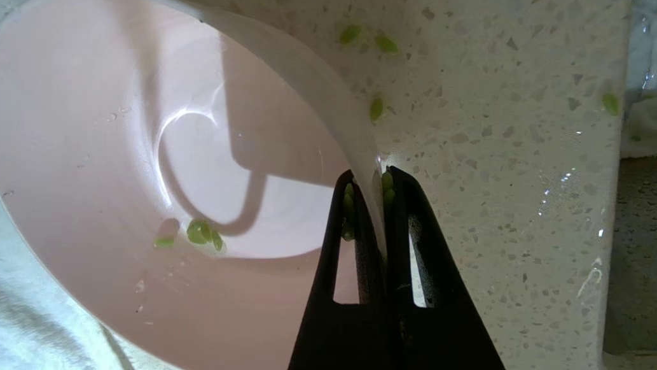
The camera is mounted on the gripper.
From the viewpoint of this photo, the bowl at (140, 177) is 17.9 cm away.
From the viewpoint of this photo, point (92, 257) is 17.0 cm away.
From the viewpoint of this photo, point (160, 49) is 15.3 cm away.
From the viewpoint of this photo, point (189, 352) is 16.9 cm away.
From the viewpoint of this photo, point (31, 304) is 24.4 cm away.
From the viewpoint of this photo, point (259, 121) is 16.4 cm away.
